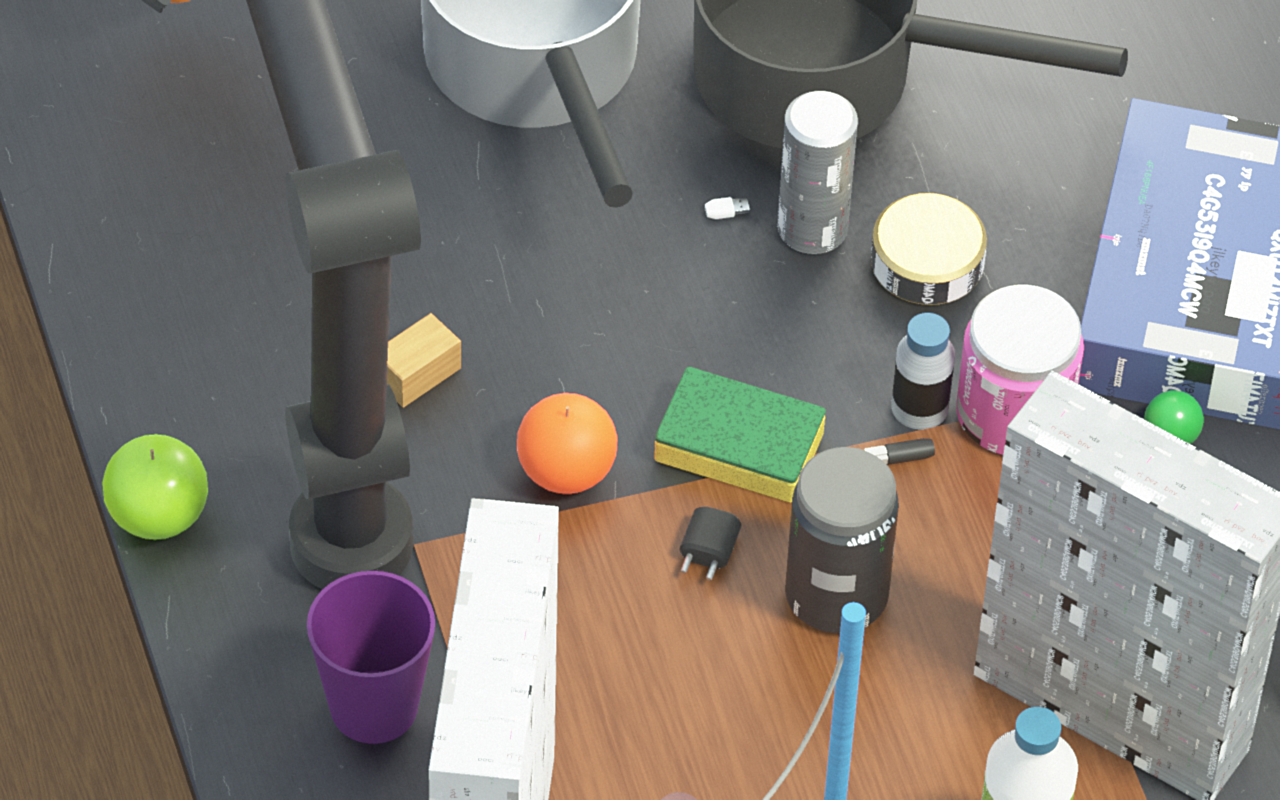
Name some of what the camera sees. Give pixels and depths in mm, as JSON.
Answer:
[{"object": "ball", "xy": [1176, 415], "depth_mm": 3677}, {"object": "jar", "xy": [841, 537], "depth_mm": 3509}]

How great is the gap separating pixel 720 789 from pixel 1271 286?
0.576m

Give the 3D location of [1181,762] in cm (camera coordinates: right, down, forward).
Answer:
(37.4, 25.0, 350.4)

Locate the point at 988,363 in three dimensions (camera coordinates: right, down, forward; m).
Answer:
(0.249, -0.026, 3.627)

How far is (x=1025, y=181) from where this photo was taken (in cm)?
385.6

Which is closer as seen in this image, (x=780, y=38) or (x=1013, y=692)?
(x=1013, y=692)

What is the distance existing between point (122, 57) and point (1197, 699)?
1021 millimetres

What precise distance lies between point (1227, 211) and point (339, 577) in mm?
721

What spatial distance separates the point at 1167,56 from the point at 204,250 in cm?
76.3

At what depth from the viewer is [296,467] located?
355.1 cm

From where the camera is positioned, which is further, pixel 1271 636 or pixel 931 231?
pixel 931 231

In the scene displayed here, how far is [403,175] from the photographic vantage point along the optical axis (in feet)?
10.632

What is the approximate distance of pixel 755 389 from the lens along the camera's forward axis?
3693 millimetres

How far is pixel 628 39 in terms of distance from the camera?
3863 mm

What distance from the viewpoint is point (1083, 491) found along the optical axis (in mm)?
3347

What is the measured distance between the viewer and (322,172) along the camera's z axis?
3.244 meters

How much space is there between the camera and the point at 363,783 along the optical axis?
3.522 meters

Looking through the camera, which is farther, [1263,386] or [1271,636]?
[1263,386]
